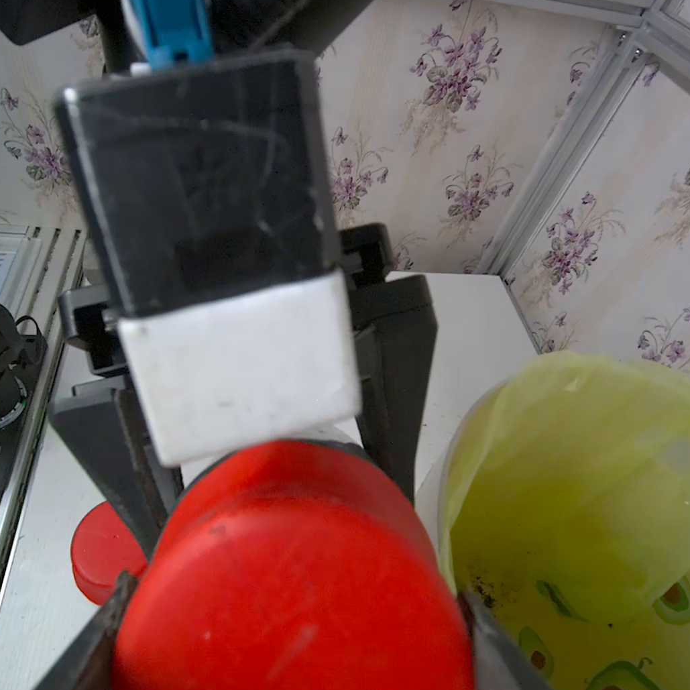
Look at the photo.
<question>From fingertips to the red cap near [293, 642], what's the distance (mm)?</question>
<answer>Roughly 30mm.</answer>
